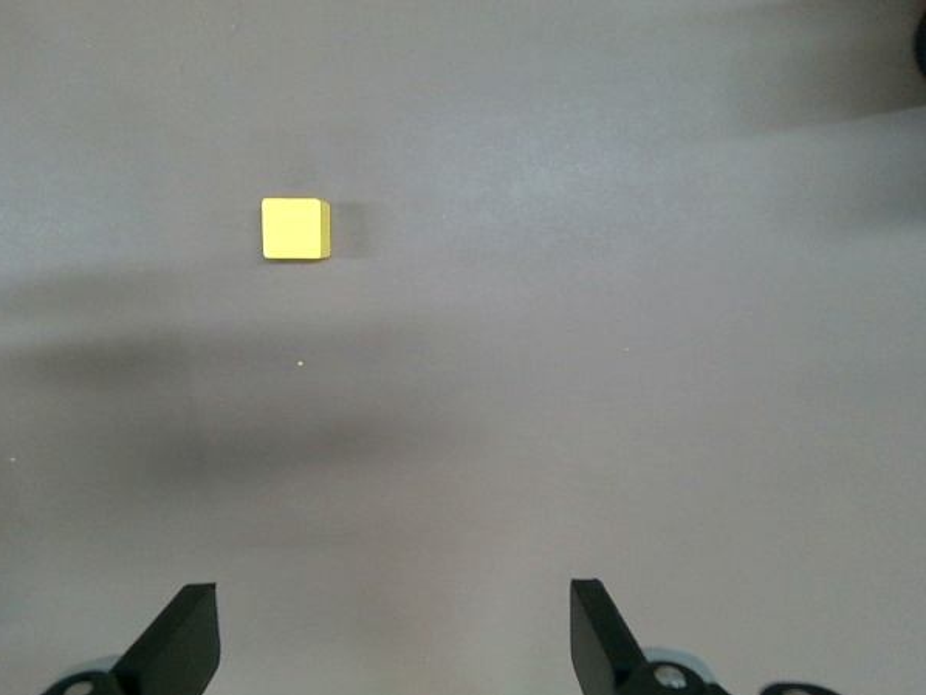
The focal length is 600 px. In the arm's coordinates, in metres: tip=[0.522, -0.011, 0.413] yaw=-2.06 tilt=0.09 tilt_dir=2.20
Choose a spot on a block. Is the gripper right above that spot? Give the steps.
Block: at (294, 229)
Where the gripper would land: (436, 349)
Offset right in the image ≈ -0.116 m
Offset up in the image ≈ 0.112 m
Image right, in the arm's axes = (cos(yaw), sin(yaw)) = (cos(-2.06), sin(-2.06)) = (-0.470, -0.883)
Image up, in the arm's axes = (-sin(yaw), cos(yaw)) = (0.883, -0.470)
Move = offset right × image right + offset up × image up = -0.116 × (-0.470, -0.883) + 0.112 × (0.883, -0.470) = (0.153, 0.050) m
New position = tip + move = (0.522, -0.011) + (0.153, 0.050) = (0.675, 0.039) m
Distance to move = √(0.153² + 0.050²) = 0.161 m
Lined up (within 0.02 m)? 0.161 ≥ 0.02, so no
